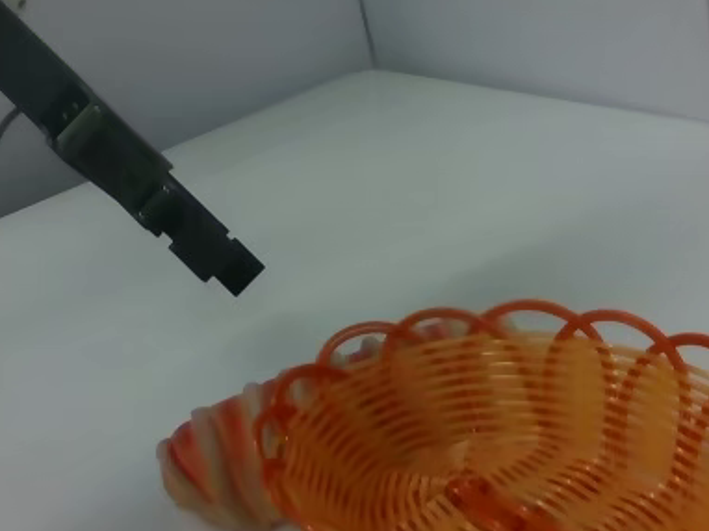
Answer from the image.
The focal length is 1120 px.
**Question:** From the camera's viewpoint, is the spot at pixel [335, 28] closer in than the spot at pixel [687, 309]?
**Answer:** no

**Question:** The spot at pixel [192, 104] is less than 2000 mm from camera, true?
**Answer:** yes

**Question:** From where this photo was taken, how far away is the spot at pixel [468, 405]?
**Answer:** 409 mm

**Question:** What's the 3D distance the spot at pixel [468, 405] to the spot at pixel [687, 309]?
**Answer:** 127 mm

